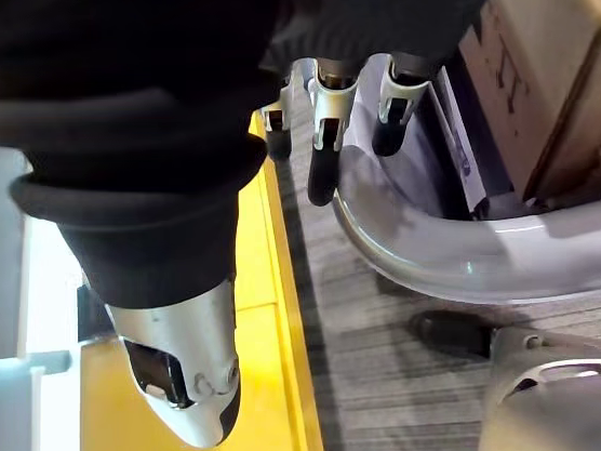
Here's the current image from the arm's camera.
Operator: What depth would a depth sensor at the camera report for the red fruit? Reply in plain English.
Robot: I don't see the red fruit anywhere in the frame.
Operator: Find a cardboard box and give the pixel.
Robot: (549, 69)
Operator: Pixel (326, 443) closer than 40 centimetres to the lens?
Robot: Nope.
